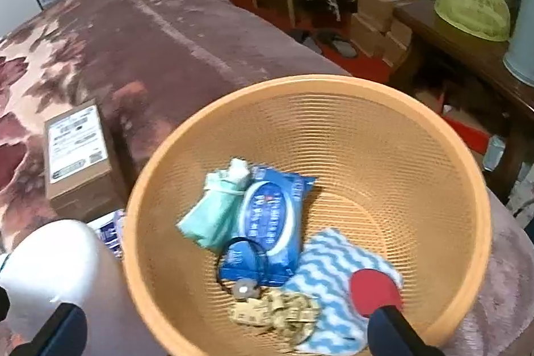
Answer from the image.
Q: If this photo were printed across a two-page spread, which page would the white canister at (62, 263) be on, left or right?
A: left
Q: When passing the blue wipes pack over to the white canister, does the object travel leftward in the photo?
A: yes
